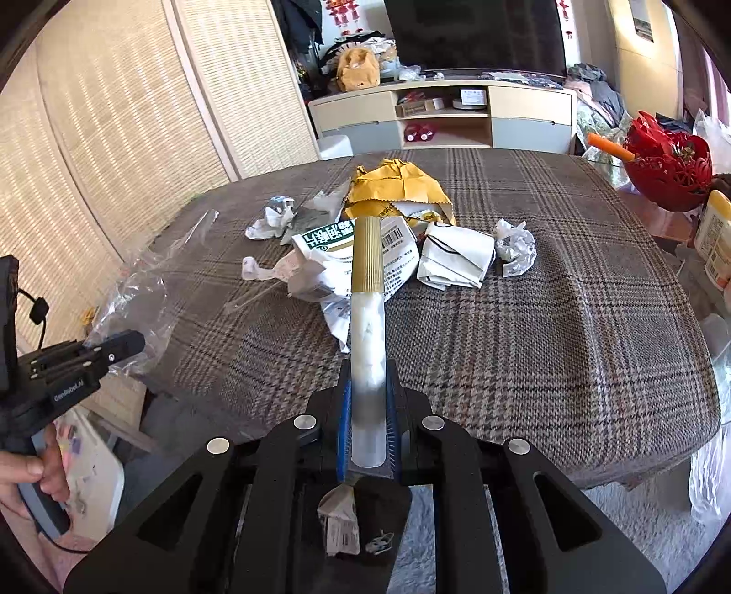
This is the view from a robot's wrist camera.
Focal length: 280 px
- gripper opening for the gold ribbed cap @ (368, 257): 13 mm
- distant one of the yellow packet @ (398, 197), the gold ribbed cap @ (368, 257): the yellow packet
- estimated 3D distance, the gold ribbed cap @ (368, 257) to the yellow packet @ (398, 197): 138 mm
